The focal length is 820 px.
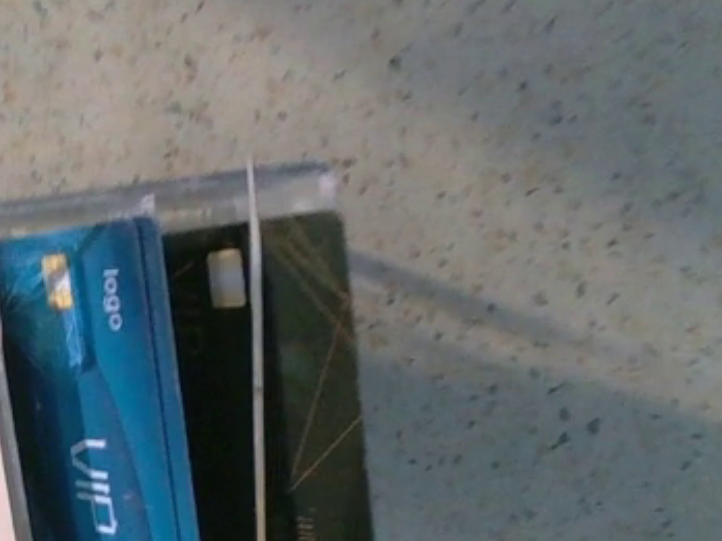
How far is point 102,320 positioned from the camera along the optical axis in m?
0.155

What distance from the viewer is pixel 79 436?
0.163 m

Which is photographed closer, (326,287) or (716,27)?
(326,287)

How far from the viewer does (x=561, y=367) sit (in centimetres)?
22.5

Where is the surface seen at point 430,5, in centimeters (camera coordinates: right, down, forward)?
(1.7, -6.6, 21.6)

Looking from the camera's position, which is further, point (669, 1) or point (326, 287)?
point (669, 1)

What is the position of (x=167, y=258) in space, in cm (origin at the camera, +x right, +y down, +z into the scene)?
(-3.9, -0.3, 16.0)

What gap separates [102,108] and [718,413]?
18.4cm

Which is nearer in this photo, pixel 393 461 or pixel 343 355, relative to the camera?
pixel 343 355

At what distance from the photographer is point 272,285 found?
0.149 meters

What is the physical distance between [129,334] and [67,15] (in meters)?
0.093

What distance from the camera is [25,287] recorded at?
0.167 meters

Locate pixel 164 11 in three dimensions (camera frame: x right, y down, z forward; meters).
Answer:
(-0.049, -0.064, 0.204)

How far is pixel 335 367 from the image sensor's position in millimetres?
149

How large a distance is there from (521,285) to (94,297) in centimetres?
11.5

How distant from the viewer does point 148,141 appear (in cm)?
20.4

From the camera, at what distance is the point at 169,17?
0.204 meters

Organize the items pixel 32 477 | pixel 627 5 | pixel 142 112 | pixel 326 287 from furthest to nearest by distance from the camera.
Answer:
pixel 627 5 → pixel 142 112 → pixel 32 477 → pixel 326 287

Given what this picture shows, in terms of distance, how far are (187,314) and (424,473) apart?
3.54 inches

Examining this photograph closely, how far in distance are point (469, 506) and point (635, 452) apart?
0.048 m

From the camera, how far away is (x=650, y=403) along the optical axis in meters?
0.230

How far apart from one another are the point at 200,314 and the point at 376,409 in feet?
0.236

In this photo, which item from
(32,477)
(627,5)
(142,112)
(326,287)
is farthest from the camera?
(627,5)
